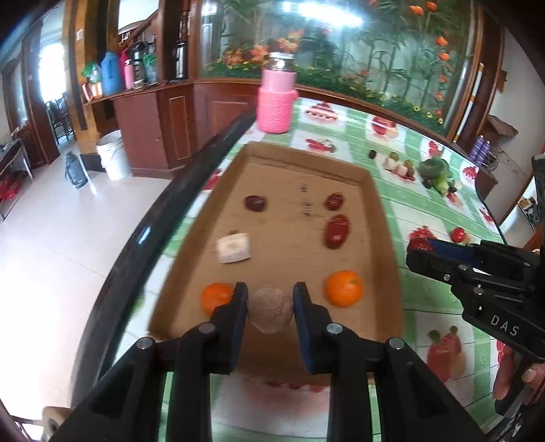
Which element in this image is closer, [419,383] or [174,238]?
[419,383]

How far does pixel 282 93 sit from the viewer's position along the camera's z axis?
1.140 feet

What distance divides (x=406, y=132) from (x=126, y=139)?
1675mm

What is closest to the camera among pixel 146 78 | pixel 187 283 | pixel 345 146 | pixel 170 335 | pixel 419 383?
pixel 419 383

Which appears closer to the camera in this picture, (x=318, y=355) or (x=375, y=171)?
(x=318, y=355)

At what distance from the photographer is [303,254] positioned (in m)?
0.222

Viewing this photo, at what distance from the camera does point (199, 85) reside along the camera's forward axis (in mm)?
1013

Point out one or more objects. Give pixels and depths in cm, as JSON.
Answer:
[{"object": "rough brown round fruit", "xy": [271, 308], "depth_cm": 10.9}, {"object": "white bucket", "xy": [112, 156], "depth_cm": 124.3}, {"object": "shallow cardboard tray", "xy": [378, 213], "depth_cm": 24.5}, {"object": "pink knit-covered jar", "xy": [277, 99], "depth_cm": 35.6}]

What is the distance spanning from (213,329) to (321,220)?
213 millimetres

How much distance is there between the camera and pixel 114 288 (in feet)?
0.549

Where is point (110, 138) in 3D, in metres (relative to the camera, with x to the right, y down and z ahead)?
(-1.319, -0.800, 1.229)

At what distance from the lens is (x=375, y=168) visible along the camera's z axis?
1.256 ft

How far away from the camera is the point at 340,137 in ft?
1.512

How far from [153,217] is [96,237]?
126.6cm

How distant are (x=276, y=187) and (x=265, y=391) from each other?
0.821 feet

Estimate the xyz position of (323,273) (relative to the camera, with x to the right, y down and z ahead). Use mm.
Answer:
(56, 41, 210)

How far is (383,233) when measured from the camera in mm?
224

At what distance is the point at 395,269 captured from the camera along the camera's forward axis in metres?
0.183
